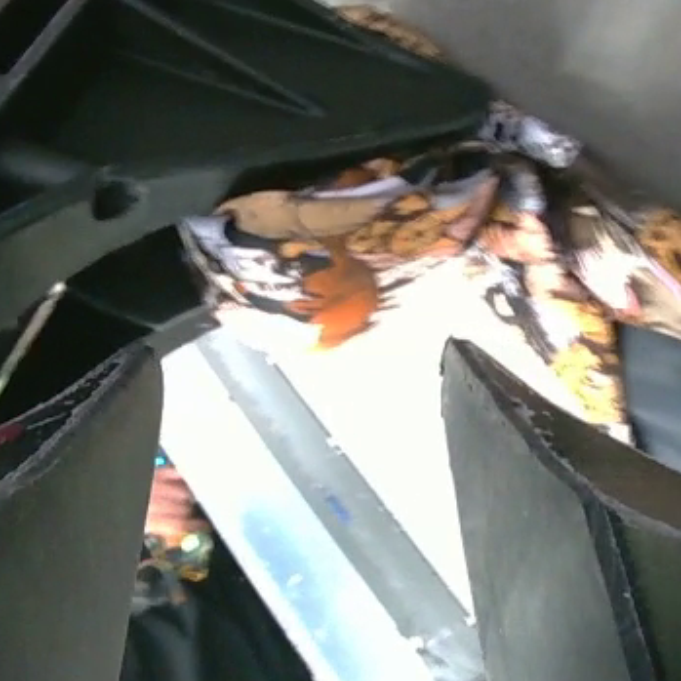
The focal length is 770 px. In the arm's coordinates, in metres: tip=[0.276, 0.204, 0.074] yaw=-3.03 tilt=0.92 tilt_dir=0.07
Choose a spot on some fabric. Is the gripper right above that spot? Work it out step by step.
Fabric: pixel (566, 256)
Going straight down, the gripper lands at: (337, 334)
Gap right in the image ≈ 0.014 m
Gap up in the image ≈ 0.003 m
Image right, in the arm's axes = (cos(yaw), sin(yaw)) = (cos(-3.03), sin(-3.03)) = (-0.994, -0.111)
Image up, in the arm's axes = (-sin(yaw), cos(yaw)) = (0.111, -0.994)
Move = gap right · image right + gap up · image up = 0.014 · (-0.994, -0.111) + 0.003 · (0.111, -0.994) = (-0.014, -0.005) m
Target = tip + move = (0.276, 0.204) + (-0.014, -0.005) = (0.262, 0.199) m
Length of the move = √((-0.014)² + (-0.005)²) = 0.015 m
Lined up (within 0.02 m)? 0.015 < 0.02, so yes
